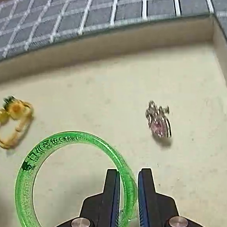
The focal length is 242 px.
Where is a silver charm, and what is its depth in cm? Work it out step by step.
Position in the image: (158, 121)
Edge pixels: (156, 105), (160, 139)
Size in the image = sqrt((160 - 156)**2 + (139 - 105)**2) = 34 px
True size ~ 2.6 cm
Depth = focal length * true size / size in the image = 242 * 2.6 / 34 = 18.5 cm
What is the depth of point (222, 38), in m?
0.18
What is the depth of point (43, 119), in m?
0.22
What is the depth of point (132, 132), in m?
0.19
